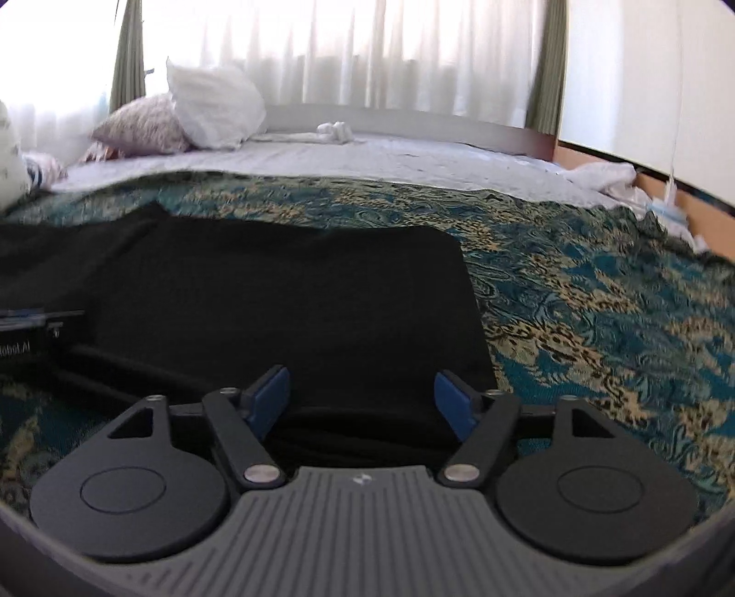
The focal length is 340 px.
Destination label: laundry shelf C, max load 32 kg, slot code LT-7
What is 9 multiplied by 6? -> 54
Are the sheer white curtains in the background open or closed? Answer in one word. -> Closed
Give the depth of pixel x=189, y=283 relative to the camera. In m, please. -> 0.222 meters.
Guess how far pixel x=649, y=298 is from the lens. In m, please. -> It's roughly 0.269 meters from the lens.
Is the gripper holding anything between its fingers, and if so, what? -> No, nothing is gripped
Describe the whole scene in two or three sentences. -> A black piece of cloth lies on a teal and gold patterned fabric surface, with a dark gripper in the foreground. Behind it is a pale bed-like area with pillows. Bright windows with sheer white curtains and darker drapes are in the background.
In this picture, how far from the camera is the pants at x=276, y=294? In m, please. -> That's 0.218 meters.
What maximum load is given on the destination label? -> 32 kg
